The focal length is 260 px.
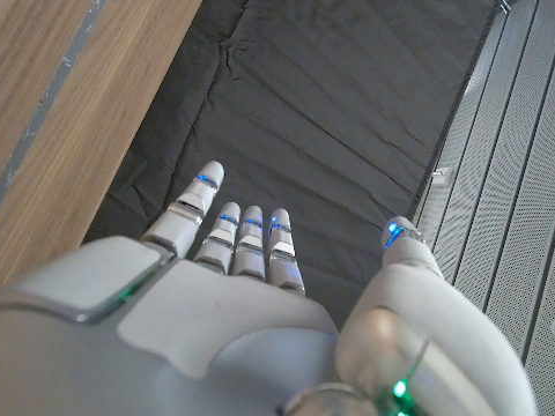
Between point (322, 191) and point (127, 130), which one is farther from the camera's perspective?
point (322, 191)

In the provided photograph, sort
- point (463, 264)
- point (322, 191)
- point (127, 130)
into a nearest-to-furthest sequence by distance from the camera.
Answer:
1. point (127, 130)
2. point (322, 191)
3. point (463, 264)

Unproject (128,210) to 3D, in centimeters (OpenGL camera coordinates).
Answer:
(-32.4, -0.7, -59.9)

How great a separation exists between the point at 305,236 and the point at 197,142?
1.254 feet

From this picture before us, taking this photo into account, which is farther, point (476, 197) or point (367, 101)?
point (476, 197)

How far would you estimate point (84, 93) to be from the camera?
1.041 ft

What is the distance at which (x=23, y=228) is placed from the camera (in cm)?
31.7

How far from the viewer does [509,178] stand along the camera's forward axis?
1.329m

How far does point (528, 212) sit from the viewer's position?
1.175 meters

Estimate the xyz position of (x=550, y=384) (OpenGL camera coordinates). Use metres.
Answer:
(1.051, -0.625, -0.879)

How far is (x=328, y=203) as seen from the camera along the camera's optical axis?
792mm

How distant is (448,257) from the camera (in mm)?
1495

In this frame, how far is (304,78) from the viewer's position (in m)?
0.736

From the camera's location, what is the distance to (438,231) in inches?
63.78

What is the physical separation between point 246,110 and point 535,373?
1.425 metres

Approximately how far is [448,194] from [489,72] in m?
0.897

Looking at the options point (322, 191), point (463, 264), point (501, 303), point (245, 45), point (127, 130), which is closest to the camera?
point (127, 130)

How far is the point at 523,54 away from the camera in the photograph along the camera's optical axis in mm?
1541

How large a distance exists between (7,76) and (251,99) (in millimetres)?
514

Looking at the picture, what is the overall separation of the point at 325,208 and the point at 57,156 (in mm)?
622

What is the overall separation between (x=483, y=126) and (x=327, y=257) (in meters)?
1.596

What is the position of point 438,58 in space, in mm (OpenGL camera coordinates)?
(575, 490, -872)

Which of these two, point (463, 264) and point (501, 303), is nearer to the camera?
point (501, 303)
